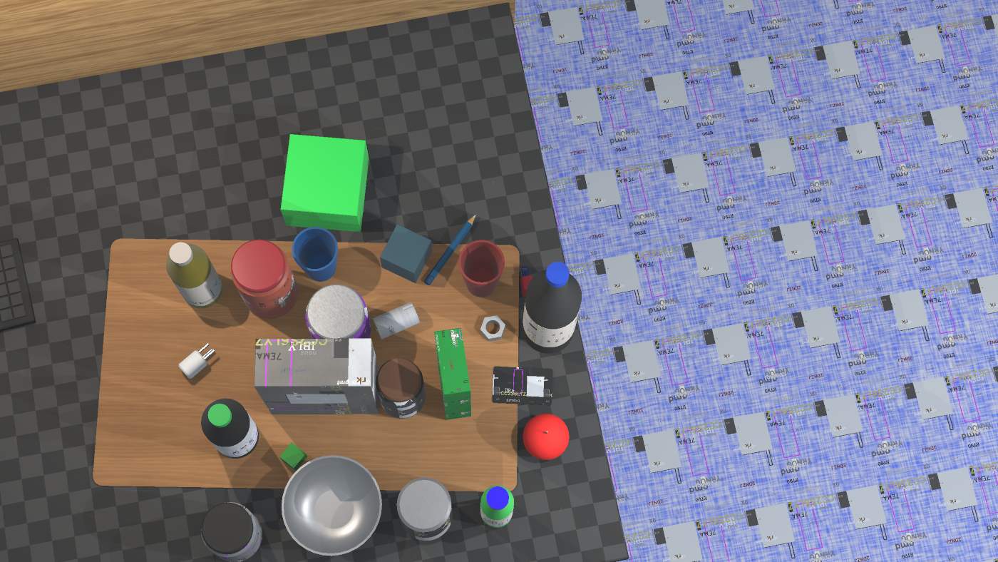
**Depth of the jar at x=231, y=532 from the viewer?
A. 1.11 metres
B. 2.27 metres**
B.

**Could you estimate how far the spot at pixel x=445, y=240 is from the camera?
A. 2.48 metres
B. 1.18 metres**
A.

**Would you say the can at x=425, y=508 or the spot at pixel x=594, y=361 is farther from the camera?
A. the can at x=425, y=508
B. the spot at pixel x=594, y=361**
B.

**Seen from the camera, which is farther off, the spot at pixel x=267, y=294 or the spot at pixel x=910, y=415?
A. the spot at pixel x=910, y=415
B. the spot at pixel x=267, y=294**
A.

**closest to cam between the spot at pixel x=250, y=536 and the spot at pixel x=770, y=431?
A. the spot at pixel x=250, y=536
B. the spot at pixel x=770, y=431**
A.

**Please give distance of the bowl at x=331, y=505 from the jar at x=231, y=532.
A. 0.16 metres
B. 0.08 metres
C. 0.32 metres**
A.

